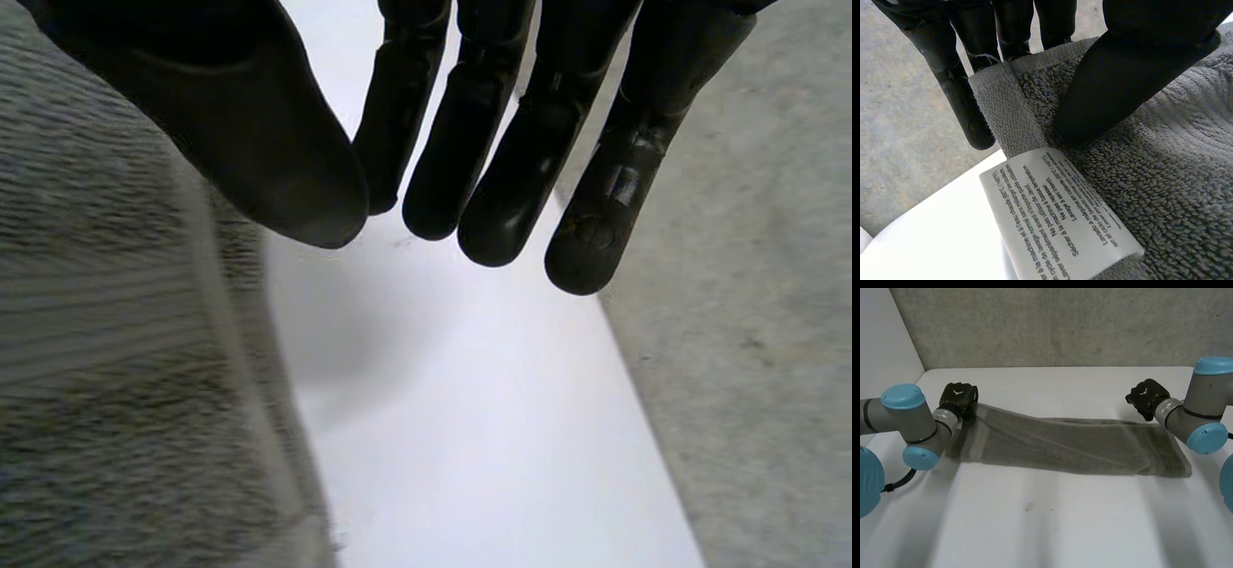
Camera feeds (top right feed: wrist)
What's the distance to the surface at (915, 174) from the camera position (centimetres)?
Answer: The depth is 47.0 cm.
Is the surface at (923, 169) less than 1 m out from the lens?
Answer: Yes.
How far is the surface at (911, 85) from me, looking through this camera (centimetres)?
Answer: Its depth is about 44.2 cm.
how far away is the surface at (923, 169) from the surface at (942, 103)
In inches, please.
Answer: roughly 5.6 in
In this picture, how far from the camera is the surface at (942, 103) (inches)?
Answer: Looks like 18.2 in.
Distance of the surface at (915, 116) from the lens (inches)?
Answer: Its depth is about 17.8 in.
